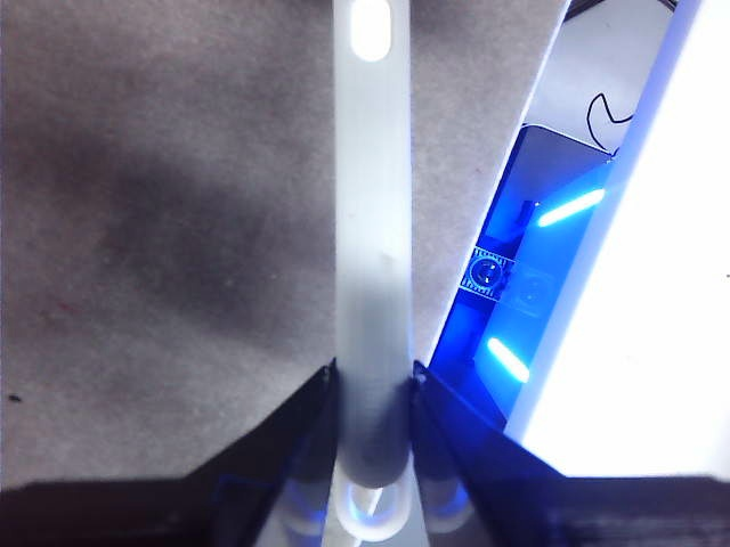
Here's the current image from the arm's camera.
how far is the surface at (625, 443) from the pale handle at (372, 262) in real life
174 millimeters.
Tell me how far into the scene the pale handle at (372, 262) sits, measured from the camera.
113 millimeters.
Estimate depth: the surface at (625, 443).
225 millimeters.
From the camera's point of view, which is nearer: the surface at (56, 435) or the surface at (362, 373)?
The surface at (362, 373).
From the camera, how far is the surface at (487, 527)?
72 millimeters.
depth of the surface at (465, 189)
217 millimeters.
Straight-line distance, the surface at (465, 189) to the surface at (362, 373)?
124 millimeters.
